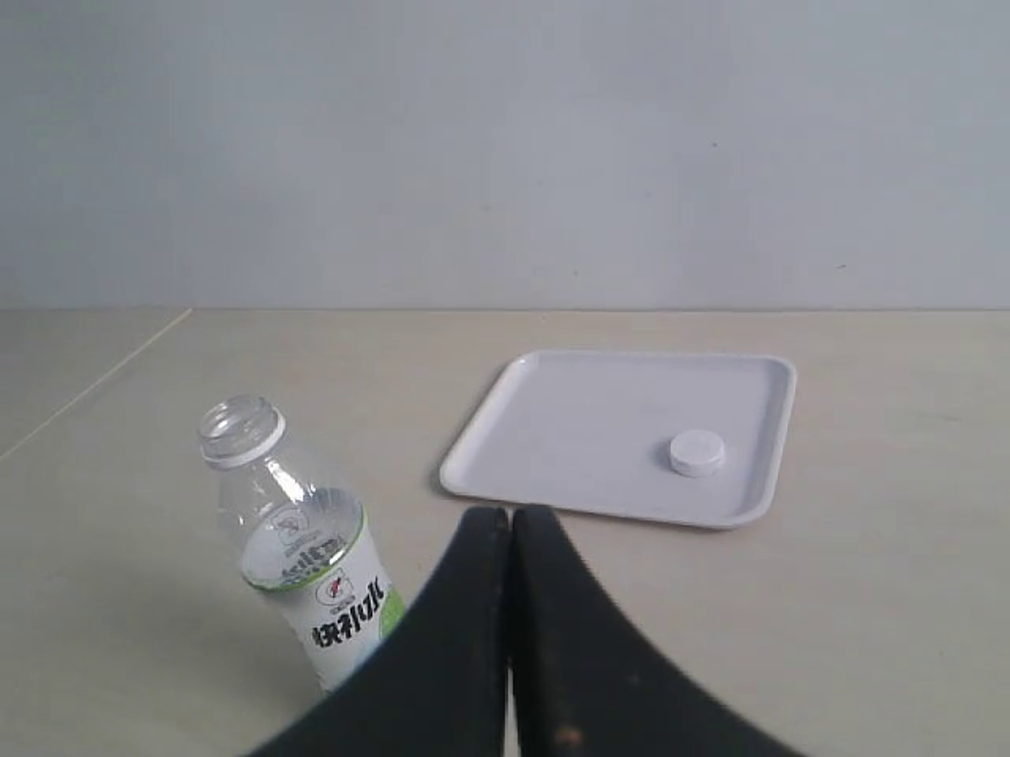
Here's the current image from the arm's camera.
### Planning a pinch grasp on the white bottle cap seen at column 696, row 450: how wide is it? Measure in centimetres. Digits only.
3.9

